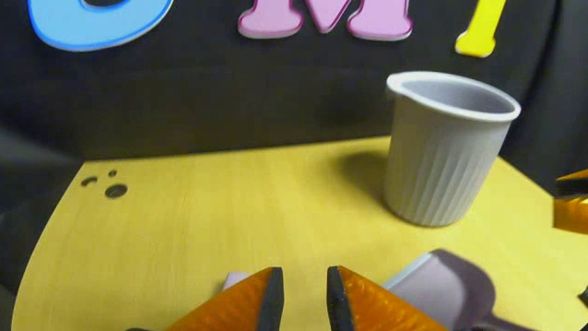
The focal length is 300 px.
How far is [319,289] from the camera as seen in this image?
370mm

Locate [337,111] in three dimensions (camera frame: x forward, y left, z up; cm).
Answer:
(63.0, -9.6, 13.4)

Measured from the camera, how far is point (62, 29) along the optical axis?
354 millimetres

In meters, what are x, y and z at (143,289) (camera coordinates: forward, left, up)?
(0.342, 0.209, -0.204)

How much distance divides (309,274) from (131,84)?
484mm

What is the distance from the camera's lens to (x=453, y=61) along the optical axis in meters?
0.60

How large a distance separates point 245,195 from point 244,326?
17.41 inches

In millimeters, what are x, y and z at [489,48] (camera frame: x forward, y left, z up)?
(597, -523, 338)

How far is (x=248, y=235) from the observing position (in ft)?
1.47

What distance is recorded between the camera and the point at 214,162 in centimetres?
62.5

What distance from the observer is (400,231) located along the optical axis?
1.524 ft

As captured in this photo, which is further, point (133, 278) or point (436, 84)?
point (436, 84)

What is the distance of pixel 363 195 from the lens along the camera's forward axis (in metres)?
0.55

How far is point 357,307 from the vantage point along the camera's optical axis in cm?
10.9

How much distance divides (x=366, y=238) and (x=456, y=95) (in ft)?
1.17

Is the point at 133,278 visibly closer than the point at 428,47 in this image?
Yes

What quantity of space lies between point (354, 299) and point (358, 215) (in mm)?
395

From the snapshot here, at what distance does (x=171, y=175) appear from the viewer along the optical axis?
58.0 centimetres

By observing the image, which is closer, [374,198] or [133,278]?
[133,278]

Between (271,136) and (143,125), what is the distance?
0.28 metres

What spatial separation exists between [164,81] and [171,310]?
1.437 ft
